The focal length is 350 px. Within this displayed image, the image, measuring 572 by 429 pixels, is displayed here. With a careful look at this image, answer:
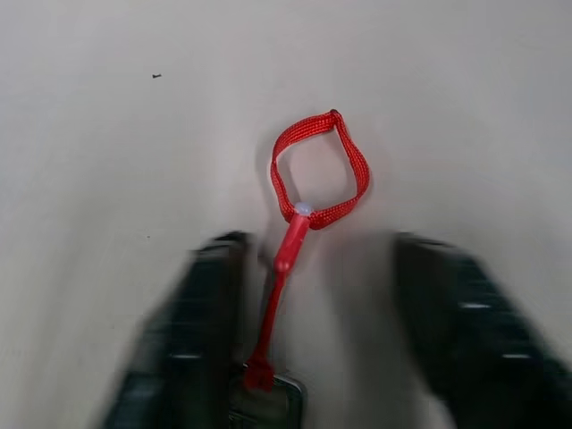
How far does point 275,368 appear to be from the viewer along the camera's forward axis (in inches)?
3.41

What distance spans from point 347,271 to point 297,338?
2.4 cm

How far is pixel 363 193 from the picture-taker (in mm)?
115

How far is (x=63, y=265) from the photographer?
4.22 inches

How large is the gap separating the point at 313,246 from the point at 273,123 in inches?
2.14

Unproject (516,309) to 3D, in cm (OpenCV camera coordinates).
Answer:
(4.4, 1.8, 6.5)

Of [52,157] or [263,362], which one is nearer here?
[263,362]

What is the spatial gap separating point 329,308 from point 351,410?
25mm

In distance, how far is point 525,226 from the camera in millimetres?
106

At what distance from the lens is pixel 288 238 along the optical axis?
10.2 cm

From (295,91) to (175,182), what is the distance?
6.2 centimetres

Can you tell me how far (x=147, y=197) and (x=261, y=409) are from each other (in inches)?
3.01

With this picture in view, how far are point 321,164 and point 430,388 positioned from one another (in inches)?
2.96

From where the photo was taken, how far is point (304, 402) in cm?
8.4

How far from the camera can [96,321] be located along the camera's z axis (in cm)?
9.9

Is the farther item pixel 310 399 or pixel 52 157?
pixel 52 157

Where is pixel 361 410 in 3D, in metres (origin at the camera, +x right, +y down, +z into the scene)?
(0.019, 0.047, 0.083)

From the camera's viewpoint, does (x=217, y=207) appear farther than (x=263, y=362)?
Yes

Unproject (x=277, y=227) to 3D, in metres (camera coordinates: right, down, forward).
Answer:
(-0.001, 0.004, 0.111)

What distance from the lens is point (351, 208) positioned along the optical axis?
0.111 m

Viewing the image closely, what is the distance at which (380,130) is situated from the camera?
0.130 metres
